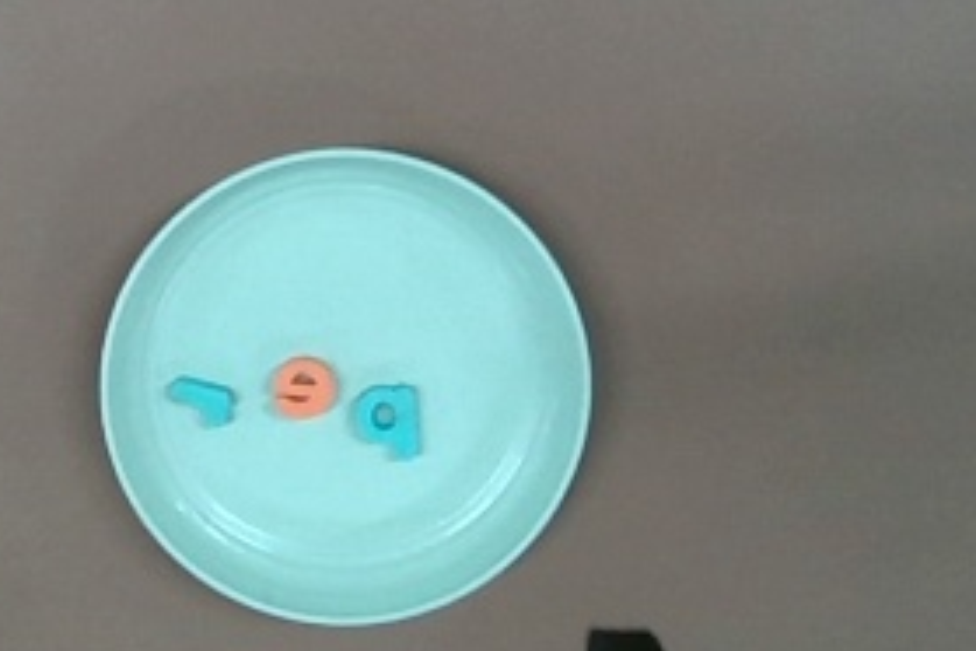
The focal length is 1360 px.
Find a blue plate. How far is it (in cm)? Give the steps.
Position in the image: (348, 372)
Endpoints: (103, 388), (589, 388)
Span in pixels = 589 − 103 = 486 px
Real span ≈ 19.8 cm
Depth = focal length × real span ÷ span in pixels = 1360 × 19.8 ÷ 486 = 55.4 cm
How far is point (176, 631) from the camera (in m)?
0.588
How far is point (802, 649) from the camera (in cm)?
58.2
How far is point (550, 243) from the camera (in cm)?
56.2
